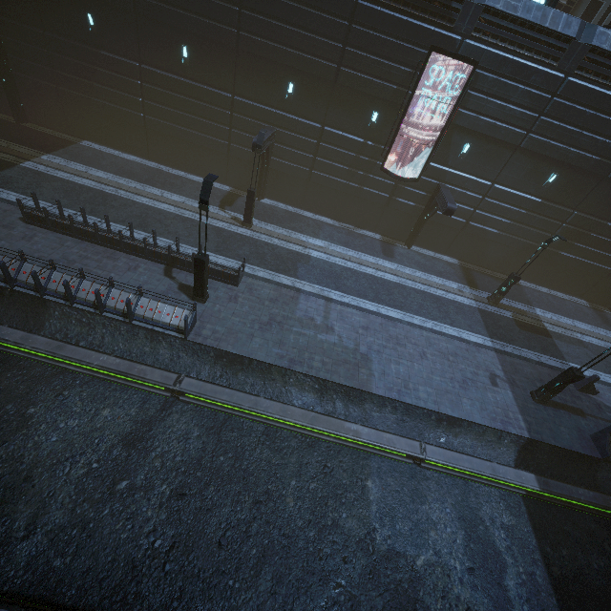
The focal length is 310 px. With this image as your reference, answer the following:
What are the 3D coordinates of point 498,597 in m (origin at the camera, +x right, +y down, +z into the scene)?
(6.33, 9.55, 10.01)

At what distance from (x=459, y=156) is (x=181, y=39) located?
18419 millimetres

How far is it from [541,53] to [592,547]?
920 inches

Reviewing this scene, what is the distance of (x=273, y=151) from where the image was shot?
833 inches

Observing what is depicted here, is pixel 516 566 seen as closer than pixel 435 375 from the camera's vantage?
Yes

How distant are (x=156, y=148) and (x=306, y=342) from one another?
62.7ft

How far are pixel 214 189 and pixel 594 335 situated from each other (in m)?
29.0

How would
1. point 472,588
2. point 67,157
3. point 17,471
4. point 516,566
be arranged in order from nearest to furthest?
point 17,471 → point 472,588 → point 516,566 → point 67,157

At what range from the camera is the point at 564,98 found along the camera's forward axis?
1720cm

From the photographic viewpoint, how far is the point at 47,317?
1247 cm

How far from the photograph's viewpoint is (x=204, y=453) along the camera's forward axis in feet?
35.4

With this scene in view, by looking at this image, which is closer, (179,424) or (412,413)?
(179,424)

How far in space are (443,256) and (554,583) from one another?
763 inches

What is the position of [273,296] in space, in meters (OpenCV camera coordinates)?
(-1.66, -0.47, 15.89)

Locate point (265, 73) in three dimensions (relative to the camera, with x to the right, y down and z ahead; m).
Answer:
(-2.40, -14.08, 18.50)

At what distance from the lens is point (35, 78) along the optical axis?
20.5 m

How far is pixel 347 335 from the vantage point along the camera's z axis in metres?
15.2

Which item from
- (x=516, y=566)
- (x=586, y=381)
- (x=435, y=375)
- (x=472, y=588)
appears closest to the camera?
(x=472, y=588)

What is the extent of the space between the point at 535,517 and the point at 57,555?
16.4 meters

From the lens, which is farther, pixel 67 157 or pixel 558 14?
pixel 67 157

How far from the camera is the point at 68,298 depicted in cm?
1212

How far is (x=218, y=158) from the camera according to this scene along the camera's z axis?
22281 mm

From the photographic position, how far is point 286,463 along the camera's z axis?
37.0ft
